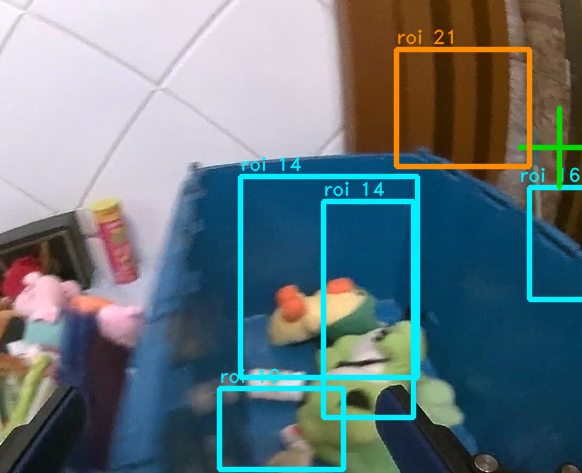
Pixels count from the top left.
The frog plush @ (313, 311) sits 55.6 centimeters from the camera.
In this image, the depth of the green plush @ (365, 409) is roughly 35.0 centimeters.
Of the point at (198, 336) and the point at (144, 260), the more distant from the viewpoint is the point at (144, 260).
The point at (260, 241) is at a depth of 61.1 centimeters.
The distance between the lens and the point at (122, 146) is 76.9 centimeters.
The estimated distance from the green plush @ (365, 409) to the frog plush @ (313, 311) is 22.3 centimeters.
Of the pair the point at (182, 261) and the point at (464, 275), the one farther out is the point at (464, 275).
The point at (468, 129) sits 82.0 centimeters from the camera.
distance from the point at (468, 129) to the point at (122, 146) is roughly 87.5 centimeters
